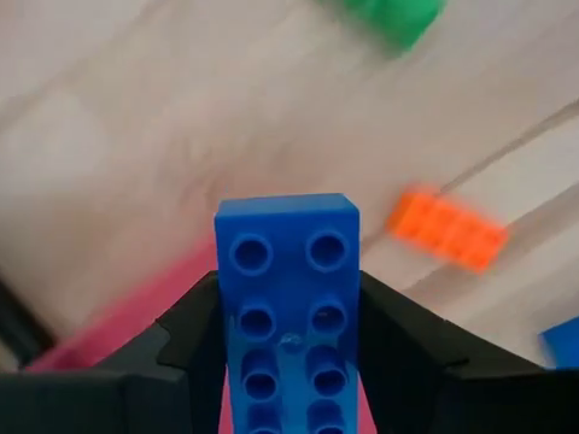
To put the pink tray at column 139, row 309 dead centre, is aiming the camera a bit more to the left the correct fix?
yes

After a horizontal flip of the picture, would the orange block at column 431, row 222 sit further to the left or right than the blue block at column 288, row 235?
left

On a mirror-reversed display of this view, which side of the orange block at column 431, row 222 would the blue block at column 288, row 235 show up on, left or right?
right

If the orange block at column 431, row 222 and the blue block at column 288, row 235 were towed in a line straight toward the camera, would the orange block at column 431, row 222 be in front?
no

